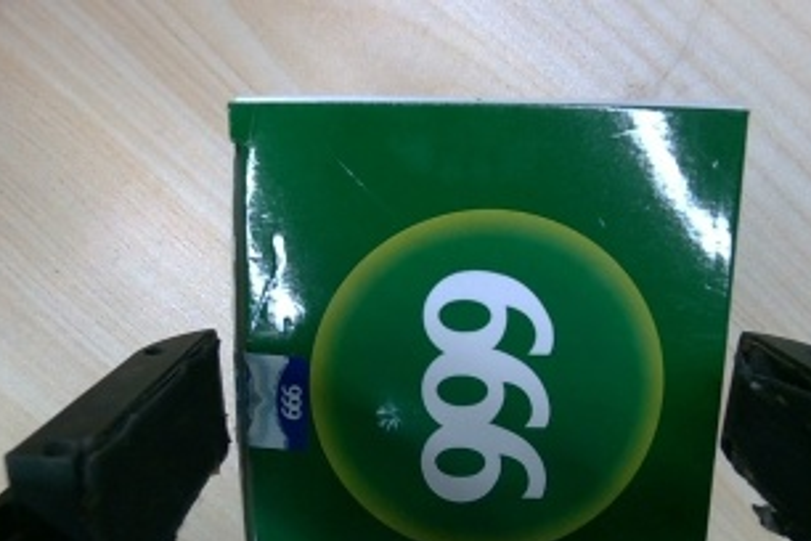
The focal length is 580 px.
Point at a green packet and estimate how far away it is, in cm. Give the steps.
Pixel: (486, 253)
Endpoints: (236, 364), (721, 371)
Apparent size = √((721 - 236)² + (371 - 364)²) = 485 px
Physical size ≈ 6.9 cm
Distance from the camera = focal length × physical size / apparent size = 580 × 6.9 / 485 = 8.3 cm
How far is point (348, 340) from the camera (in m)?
0.09
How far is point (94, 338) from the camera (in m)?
0.17
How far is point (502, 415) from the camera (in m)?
0.09
